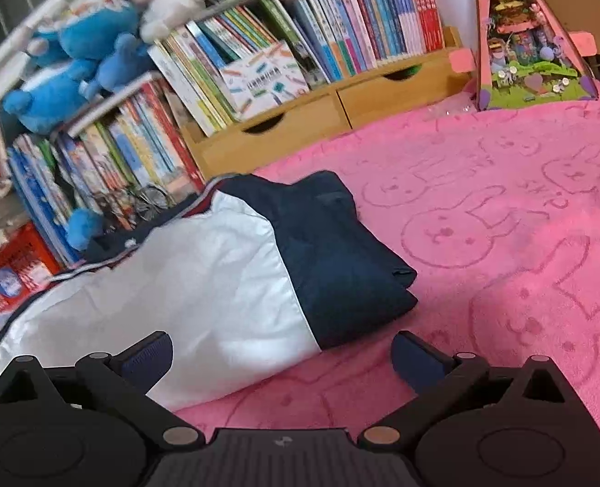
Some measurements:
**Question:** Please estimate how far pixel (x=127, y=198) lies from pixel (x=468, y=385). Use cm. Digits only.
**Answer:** 64.1

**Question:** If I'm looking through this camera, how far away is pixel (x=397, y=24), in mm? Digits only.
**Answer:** 485

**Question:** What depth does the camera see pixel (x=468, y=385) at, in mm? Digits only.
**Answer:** 72

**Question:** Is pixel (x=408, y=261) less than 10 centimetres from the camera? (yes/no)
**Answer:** No

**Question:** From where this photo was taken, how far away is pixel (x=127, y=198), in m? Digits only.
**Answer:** 0.586

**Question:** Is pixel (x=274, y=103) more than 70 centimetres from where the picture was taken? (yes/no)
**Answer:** No

